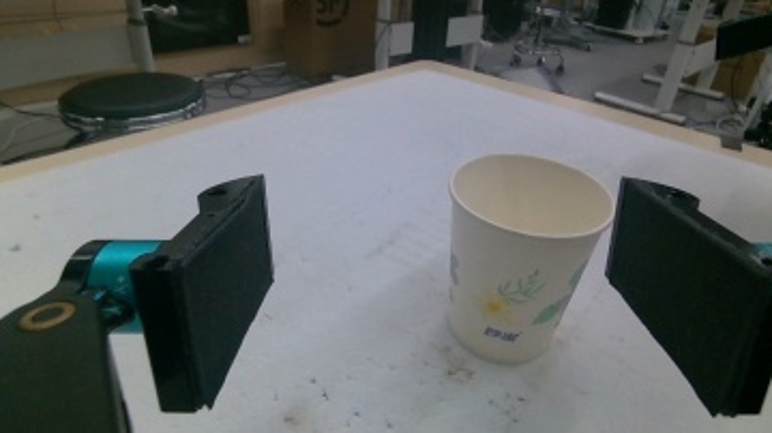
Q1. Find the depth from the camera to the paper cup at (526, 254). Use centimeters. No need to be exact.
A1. The depth of the paper cup at (526, 254) is 18 centimetres.

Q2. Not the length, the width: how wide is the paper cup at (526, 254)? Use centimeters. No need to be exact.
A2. From the image, the width of the paper cup at (526, 254) is estimated at 6 centimetres.

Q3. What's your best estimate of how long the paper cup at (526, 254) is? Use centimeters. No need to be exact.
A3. The estimated length of the paper cup at (526, 254) is 10 centimetres.

